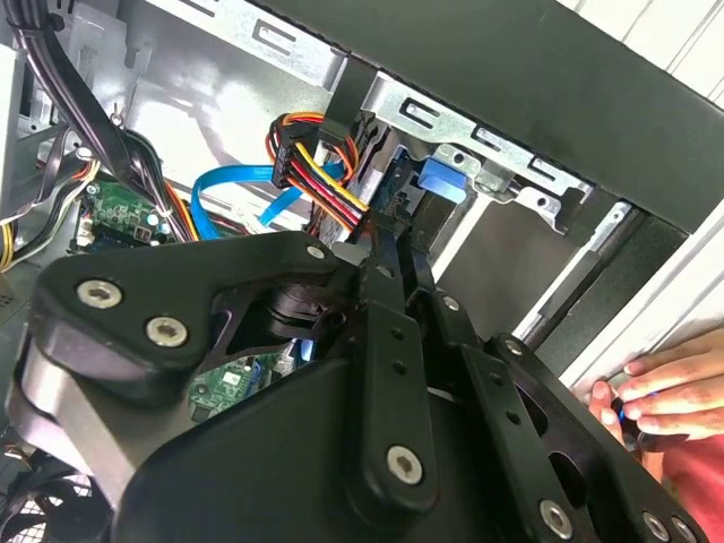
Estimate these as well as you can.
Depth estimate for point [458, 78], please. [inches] around 5 in
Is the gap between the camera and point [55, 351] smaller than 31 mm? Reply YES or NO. NO
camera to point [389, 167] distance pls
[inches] around 7 in
